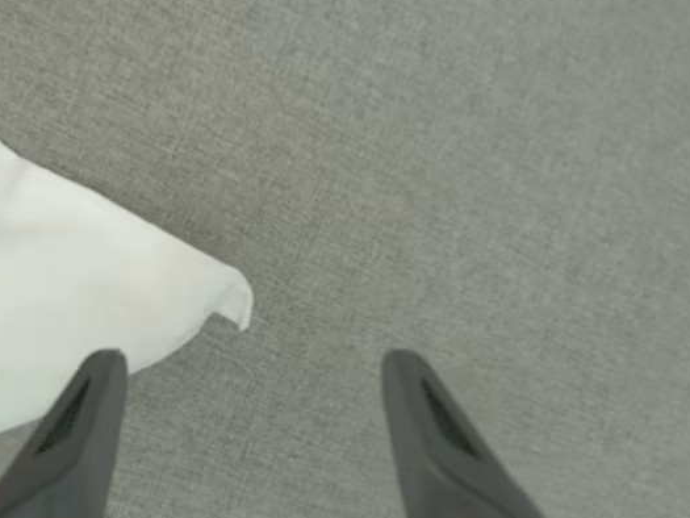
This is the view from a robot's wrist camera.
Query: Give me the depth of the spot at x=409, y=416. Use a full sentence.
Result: The spot at x=409, y=416 appears at a camera distance of 3.7 in.
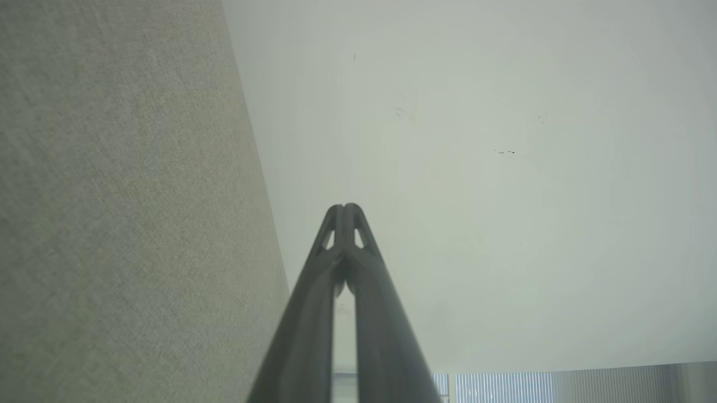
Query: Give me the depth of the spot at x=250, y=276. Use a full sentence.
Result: The spot at x=250, y=276 appears at a camera distance of 13.1 in.
